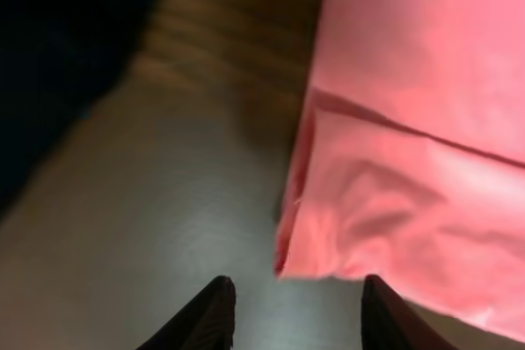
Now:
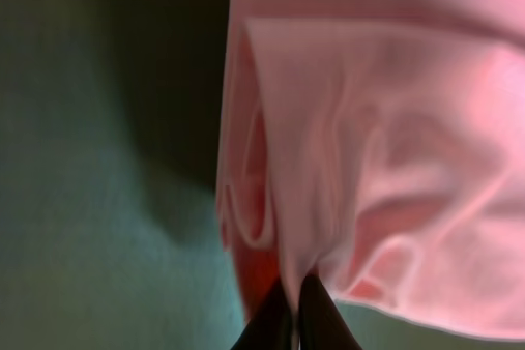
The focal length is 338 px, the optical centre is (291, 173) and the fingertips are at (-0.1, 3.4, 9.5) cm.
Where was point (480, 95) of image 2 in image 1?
[423, 166]
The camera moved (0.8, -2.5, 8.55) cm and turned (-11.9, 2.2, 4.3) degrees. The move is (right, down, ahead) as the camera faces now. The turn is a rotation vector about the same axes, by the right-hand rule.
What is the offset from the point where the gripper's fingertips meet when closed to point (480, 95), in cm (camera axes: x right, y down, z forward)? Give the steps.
In image 1: (423, 166)
Lens distortion: small
With the camera's turn undone = (423, 166) rotated by (11.9, -2.2, -4.3) degrees = (408, 85)
Shift in x = 408 - 480 = -72 px
Pixels from centre = 408 - 291 = 117 px
Depth = (focal length × move right - pixels from centre × move ahead) / shift = (338 × 0.8 - 117 × 8.55) / (-72) = (270.4 - 1000.35) / (-72) = -729.95 / (-72) = 10.1 cm
Right of the camera = (x - centre x) × depth / focal length = (480 - 291) × 10.1 / 338 = 5.6 cm
Down from the camera = (y - centre y) × depth / focal length = (95 - 173) × 10.1 / 338 = -2.3 cm
Offset = (right, down, depth) - fingertips = (5.6, -2.3, 10.1) - (-0.1, 3.4, 9.5) = (5.7, -5.7, 0.6) cm
Between the fingers? no
